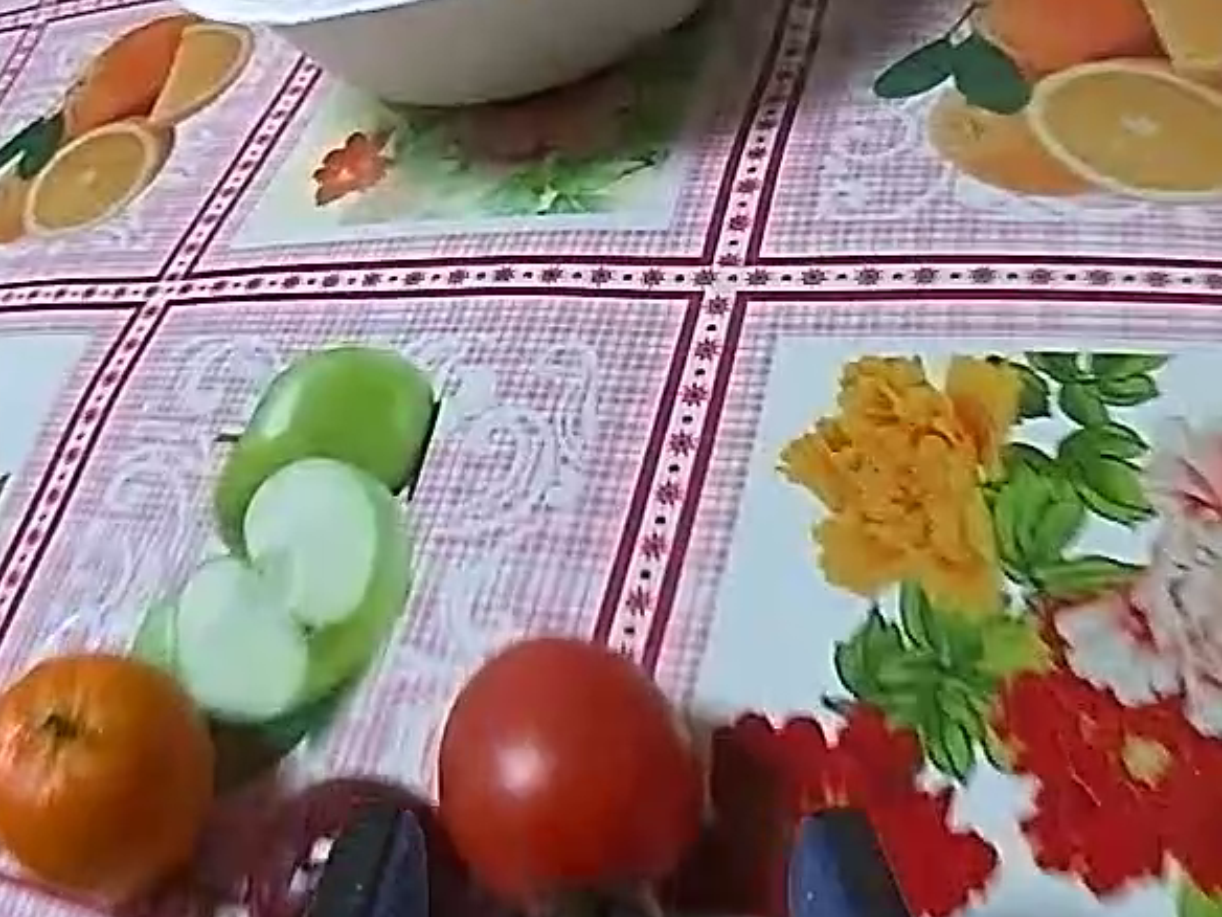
For a grab at the centre of this view, which way should the robot correct to get the orange at pixel (95, 767), left or right?
left
To set a cup at the far right of the pair in the image, next to which object should it go, the larger tomato at pixel (570, 763) or the orange at pixel (95, 767)?
the larger tomato
